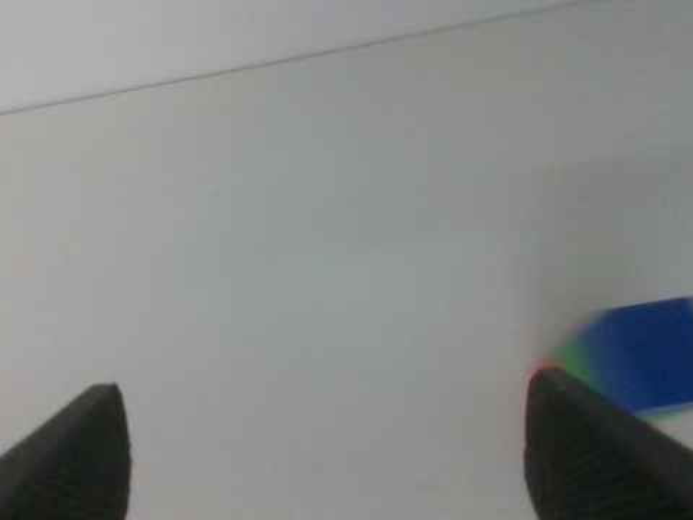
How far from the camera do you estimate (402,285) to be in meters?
0.498

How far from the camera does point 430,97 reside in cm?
56.0

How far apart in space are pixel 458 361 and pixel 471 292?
0.177ft

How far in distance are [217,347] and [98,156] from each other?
20.8cm

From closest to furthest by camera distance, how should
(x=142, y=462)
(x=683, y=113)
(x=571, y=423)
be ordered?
(x=571, y=423)
(x=142, y=462)
(x=683, y=113)

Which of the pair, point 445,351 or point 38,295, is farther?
point 38,295

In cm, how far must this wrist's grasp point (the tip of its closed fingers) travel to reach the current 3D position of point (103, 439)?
4.1

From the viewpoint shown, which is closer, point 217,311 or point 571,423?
point 571,423

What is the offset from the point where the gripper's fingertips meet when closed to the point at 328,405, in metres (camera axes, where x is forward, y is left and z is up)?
(0.349, 0.012, -0.075)

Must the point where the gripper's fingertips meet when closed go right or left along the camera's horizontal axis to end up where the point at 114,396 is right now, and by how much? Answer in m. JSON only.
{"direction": "left", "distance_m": 0.038}

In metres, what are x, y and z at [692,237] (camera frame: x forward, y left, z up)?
(0.499, -0.256, 0.017)

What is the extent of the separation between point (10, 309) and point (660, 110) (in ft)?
1.787

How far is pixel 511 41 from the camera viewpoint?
0.576 meters

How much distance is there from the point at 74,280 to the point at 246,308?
5.67 inches

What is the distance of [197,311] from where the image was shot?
501 millimetres

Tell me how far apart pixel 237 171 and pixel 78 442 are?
466mm

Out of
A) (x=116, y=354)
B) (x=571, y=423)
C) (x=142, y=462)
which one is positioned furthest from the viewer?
(x=116, y=354)

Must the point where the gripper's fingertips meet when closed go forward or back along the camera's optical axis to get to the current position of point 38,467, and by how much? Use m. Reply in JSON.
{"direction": "back", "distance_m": 0.034}

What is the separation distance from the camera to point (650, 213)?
508 millimetres

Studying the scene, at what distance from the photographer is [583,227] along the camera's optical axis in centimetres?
50.7

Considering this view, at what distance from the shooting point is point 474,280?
1.627 ft

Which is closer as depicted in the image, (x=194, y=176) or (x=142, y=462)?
(x=142, y=462)

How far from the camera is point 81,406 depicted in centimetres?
10.3

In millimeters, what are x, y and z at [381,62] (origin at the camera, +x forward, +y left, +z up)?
(577, -31, 173)

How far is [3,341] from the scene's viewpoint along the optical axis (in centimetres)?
50.2

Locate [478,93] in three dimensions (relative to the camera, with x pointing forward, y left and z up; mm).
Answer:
(558, -111, 141)

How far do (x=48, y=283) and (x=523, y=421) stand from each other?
14.87 inches
